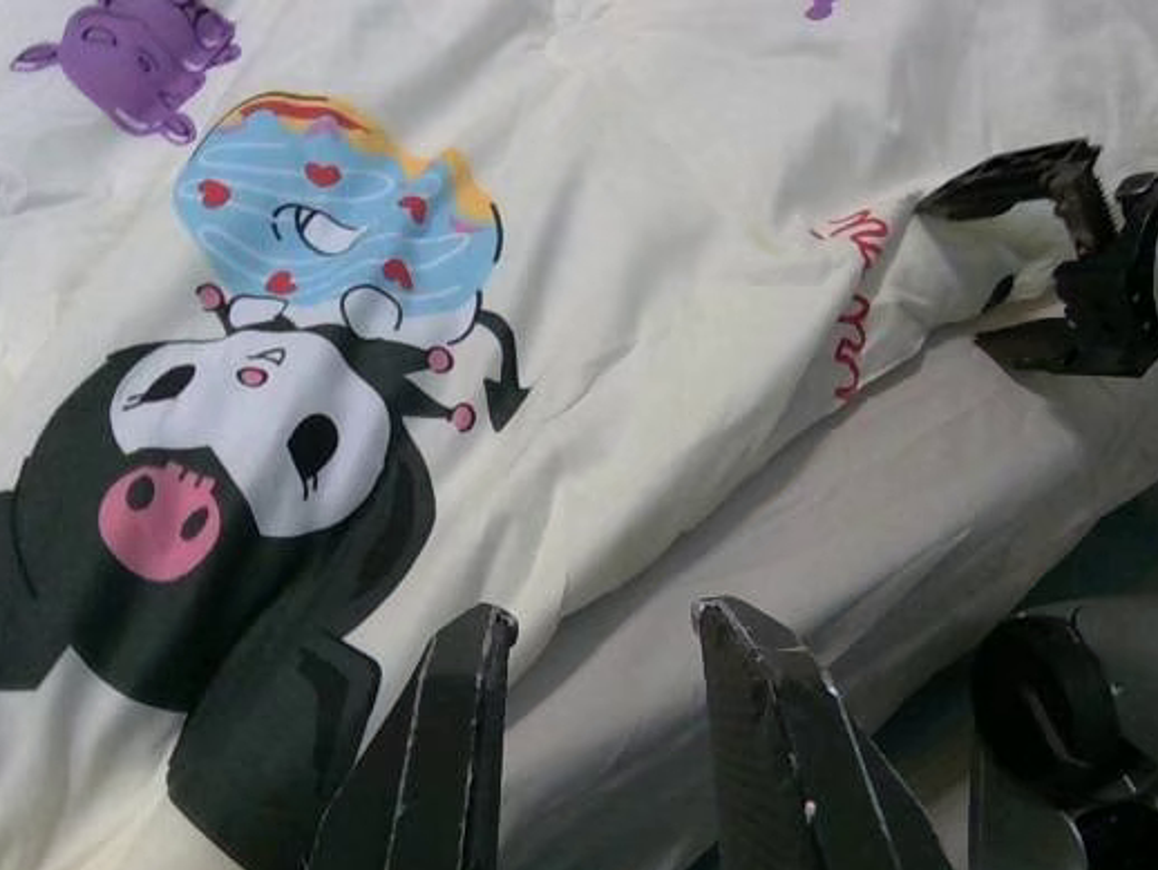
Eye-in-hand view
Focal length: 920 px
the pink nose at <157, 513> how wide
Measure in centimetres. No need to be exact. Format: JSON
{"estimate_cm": 4}
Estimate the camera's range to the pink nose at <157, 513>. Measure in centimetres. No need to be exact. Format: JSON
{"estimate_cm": 29}
